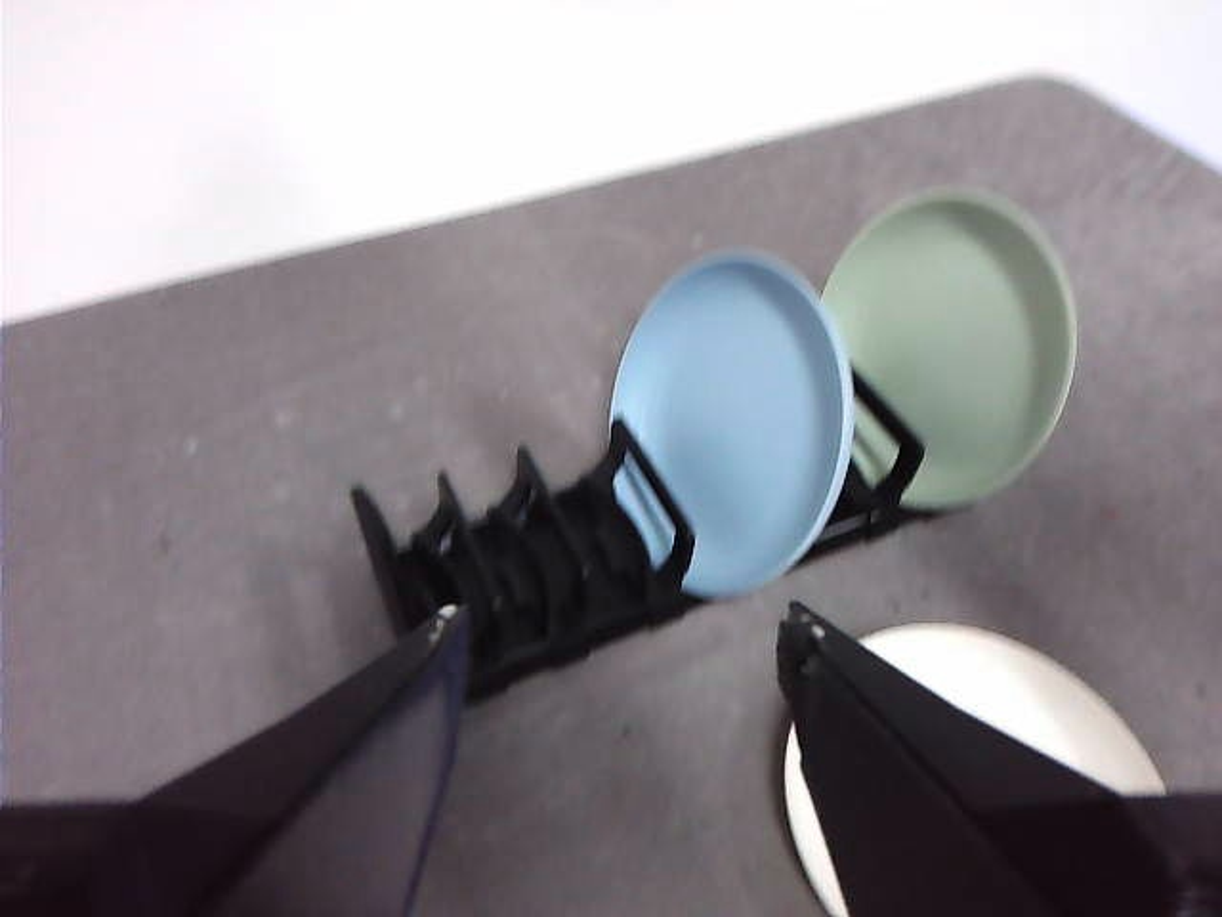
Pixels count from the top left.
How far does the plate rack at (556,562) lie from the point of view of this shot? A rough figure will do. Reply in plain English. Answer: I'd say 55 cm.
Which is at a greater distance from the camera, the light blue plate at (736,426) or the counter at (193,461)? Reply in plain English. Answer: The counter, I'd say.
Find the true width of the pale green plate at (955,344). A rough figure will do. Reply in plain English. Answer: Something like 15 cm.
